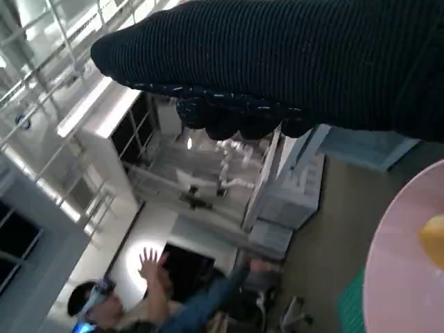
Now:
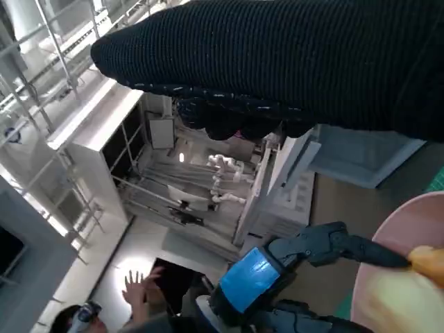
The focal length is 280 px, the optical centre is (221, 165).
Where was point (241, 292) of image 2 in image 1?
moved
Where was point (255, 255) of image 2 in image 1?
moved
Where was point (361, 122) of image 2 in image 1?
on the gripper
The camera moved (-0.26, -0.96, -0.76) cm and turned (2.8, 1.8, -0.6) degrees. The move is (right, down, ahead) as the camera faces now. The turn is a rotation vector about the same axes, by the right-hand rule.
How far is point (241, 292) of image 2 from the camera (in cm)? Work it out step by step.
In image 1: it moved, so can't triangulate
Estimated depth: about 21.9 cm
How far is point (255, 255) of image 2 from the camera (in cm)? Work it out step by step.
In image 1: it moved, so can't triangulate
Estimated depth: about 23.1 cm
